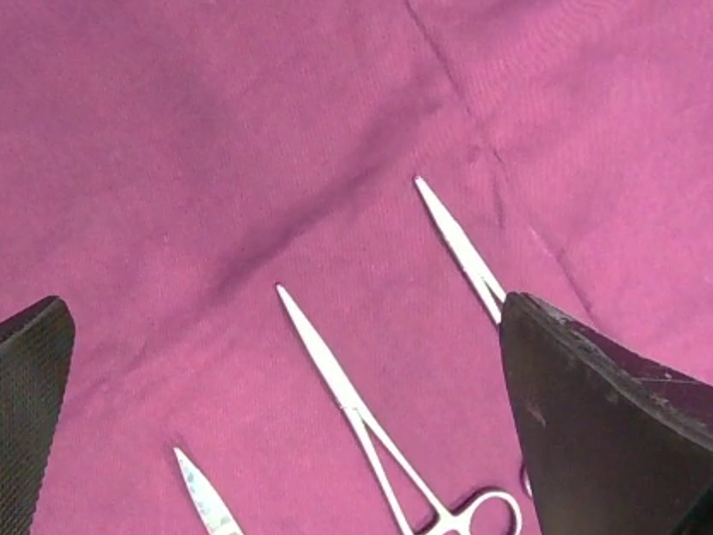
Query: What's the depth of the spot at pixel (130, 35) in this frame? No need to be exact.
Result: 9 inches
Query: What distance is the spot at pixel (211, 431) from the camera at? No need to be exact.
Result: 11 inches
Query: For this image, determine the depth of the spot at pixel (245, 99). No need to be exact.
Result: 10 inches
Query: closer one? the spot at pixel (563, 269) / the spot at pixel (548, 371)
Result: the spot at pixel (548, 371)
Query: Is the spot at pixel (411, 494) at a shallower depth than the spot at pixel (142, 211)? Reply YES or NO.
Result: NO
